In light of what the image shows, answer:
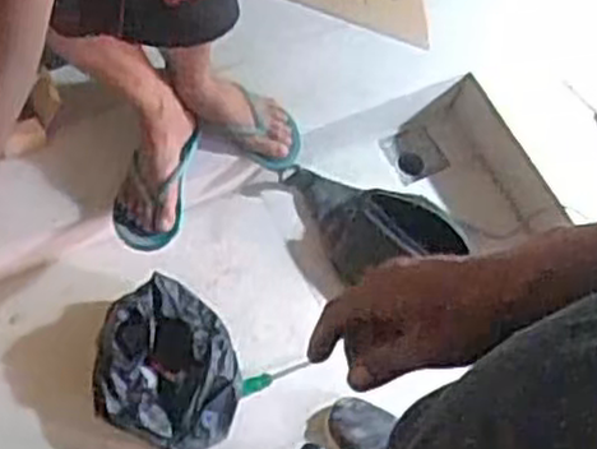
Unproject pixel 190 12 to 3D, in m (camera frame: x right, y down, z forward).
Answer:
(-0.118, -0.232, 1.007)

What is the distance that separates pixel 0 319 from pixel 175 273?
0.943 ft

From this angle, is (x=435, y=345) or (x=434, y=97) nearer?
(x=435, y=345)

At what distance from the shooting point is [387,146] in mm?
1658

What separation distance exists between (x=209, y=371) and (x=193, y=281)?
0.168 meters

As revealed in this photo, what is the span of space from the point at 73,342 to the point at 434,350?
0.985 meters

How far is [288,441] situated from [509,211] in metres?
0.607

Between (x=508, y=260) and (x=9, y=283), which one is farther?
(x=9, y=283)

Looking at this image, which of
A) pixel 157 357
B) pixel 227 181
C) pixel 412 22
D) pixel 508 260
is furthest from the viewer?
pixel 412 22

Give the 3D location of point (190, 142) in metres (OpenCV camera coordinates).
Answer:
(-0.171, -0.131, 1.462)

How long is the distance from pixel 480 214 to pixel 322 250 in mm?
324

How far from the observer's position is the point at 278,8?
1.626 meters

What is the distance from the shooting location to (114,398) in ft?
4.500

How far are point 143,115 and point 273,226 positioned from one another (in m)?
0.302

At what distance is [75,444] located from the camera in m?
1.393

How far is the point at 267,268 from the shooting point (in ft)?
5.072

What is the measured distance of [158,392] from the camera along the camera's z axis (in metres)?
1.388

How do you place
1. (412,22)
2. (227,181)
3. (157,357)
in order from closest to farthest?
1. (157,357)
2. (227,181)
3. (412,22)

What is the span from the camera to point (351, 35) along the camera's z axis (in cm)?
166.5

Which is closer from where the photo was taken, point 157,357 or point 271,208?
point 157,357

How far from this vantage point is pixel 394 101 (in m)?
1.629

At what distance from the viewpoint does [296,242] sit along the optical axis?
5.156 ft

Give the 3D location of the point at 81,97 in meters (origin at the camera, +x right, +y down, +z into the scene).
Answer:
(-0.341, -0.200, 1.435)
